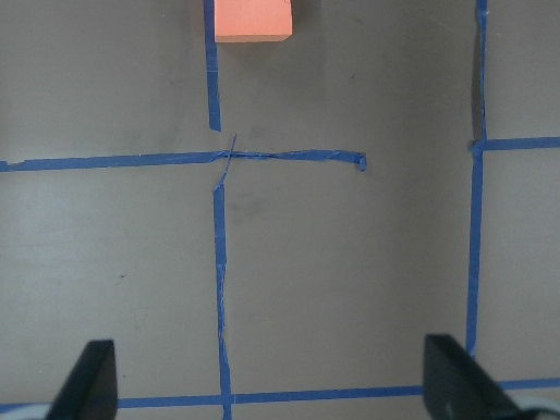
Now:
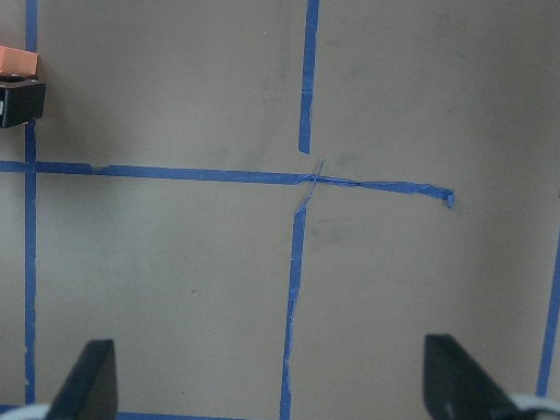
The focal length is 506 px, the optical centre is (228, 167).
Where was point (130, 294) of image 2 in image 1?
[60, 285]
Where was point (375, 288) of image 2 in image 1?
[299, 257]
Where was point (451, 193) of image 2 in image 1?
[363, 156]
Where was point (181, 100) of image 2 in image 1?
[88, 89]
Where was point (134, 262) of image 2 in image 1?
[61, 254]
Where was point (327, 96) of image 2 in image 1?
[232, 72]
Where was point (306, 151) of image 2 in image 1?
[218, 129]
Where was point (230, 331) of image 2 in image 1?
[163, 312]
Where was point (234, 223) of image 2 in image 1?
[155, 206]
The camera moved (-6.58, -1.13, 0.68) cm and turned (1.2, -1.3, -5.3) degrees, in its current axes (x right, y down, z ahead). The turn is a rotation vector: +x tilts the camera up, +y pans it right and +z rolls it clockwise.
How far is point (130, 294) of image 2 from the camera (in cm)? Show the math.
In image 1: (60, 285)
Lens distortion: small
With the camera's turn undone = (60, 285) rotated by (-1.2, 1.3, 5.3) degrees = (61, 280)
Disparity in x = 61 - 130 = -69 px
Pixels from centre = 61 - 228 = -167 px
Depth = (focal length * move right - pixels from centre * move ahead) / disparity = (506 * (-6.58) - (-167) * 0.68) / (-69) = (-3329.48 - (-113.56)) / (-69) = -3215.92 / (-69) = 46.6 cm
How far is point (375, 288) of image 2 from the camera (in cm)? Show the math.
In image 1: (299, 257)
Lens distortion: small
With the camera's turn undone = (299, 257) rotated by (-1.2, 1.3, 5.3) degrees = (302, 275)
Disparity in x = 302 - 375 = -73 px
Pixels from centre = 302 - 228 = 74 px
Depth = (focal length * move right - pixels from centre * move ahead) / disparity = (506 * (-6.58) - 74 * 0.68) / (-73) = (-3329.48 - 50.32) / (-73) = -3379.8 / (-73) = 46.3 cm
